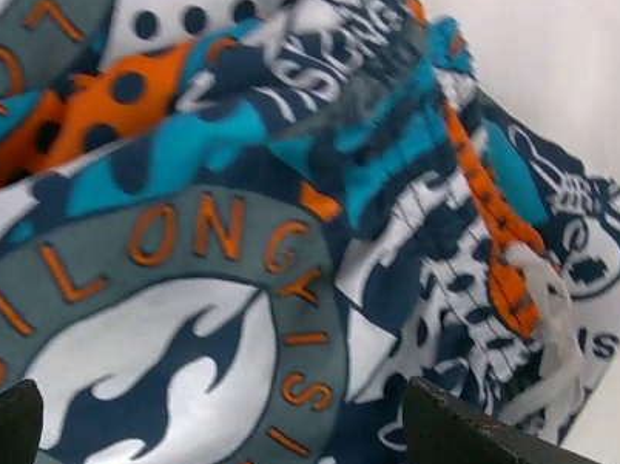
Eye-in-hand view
Q: How far must the end effector move forward until its tips are level with the white drawstring in centimetres? Return JSON.
A: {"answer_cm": 5}
Q: Which side of the fingers is the white drawstring on, and how far over in centimetres? Return JSON. Positive means left.
A: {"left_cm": -14}
